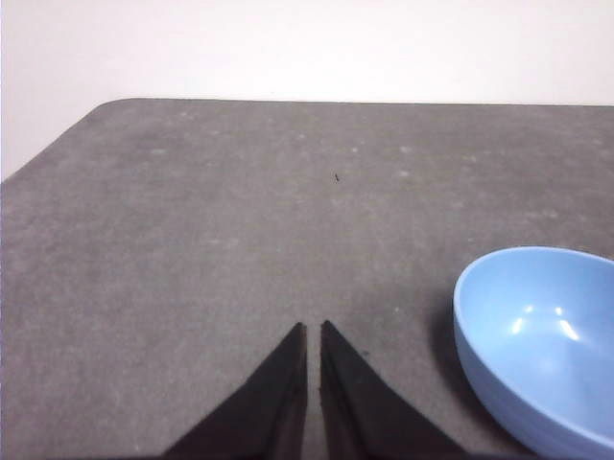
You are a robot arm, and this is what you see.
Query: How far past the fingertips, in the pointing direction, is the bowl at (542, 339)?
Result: The bowl at (542, 339): 12.7 cm.
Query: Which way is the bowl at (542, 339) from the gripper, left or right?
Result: I'd say right.
